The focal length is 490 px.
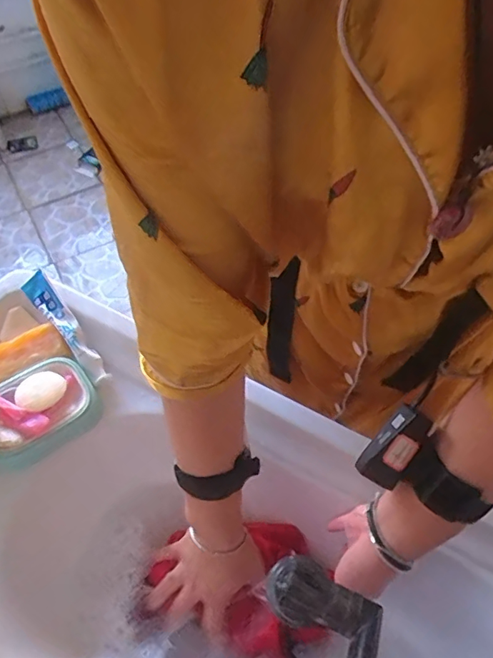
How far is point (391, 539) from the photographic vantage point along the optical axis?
1.404 ft

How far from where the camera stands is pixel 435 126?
0.756 feet

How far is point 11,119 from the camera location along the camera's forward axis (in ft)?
7.719

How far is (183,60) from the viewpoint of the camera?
0.209 m

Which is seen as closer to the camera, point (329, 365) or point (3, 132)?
point (329, 365)

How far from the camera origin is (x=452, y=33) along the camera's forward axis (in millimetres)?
204

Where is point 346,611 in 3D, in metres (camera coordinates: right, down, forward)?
(0.064, 0.182, 0.314)

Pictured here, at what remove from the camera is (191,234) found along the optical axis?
0.297 m

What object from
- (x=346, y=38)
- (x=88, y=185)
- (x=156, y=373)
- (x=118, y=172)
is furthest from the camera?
(x=88, y=185)

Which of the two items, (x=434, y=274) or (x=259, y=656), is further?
(x=259, y=656)

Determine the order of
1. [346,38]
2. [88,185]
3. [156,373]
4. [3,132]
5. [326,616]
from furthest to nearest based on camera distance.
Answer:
[3,132]
[88,185]
[156,373]
[326,616]
[346,38]

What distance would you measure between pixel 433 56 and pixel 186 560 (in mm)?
500

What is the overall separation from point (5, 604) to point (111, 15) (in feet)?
1.796

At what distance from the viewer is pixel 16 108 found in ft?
7.832

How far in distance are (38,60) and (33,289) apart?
7.706ft

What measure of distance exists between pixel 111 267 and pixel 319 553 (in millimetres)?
1399

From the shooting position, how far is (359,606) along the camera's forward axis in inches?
12.45

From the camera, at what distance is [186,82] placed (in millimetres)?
216

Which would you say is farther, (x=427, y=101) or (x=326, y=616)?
(x=326, y=616)

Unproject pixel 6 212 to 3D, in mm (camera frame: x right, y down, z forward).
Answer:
(-988, -476, 1991)

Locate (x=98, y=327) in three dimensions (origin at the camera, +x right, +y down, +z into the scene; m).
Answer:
(-0.194, -0.002, 0.635)

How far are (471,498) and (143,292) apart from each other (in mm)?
300

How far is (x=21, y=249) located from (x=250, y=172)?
73.18 inches
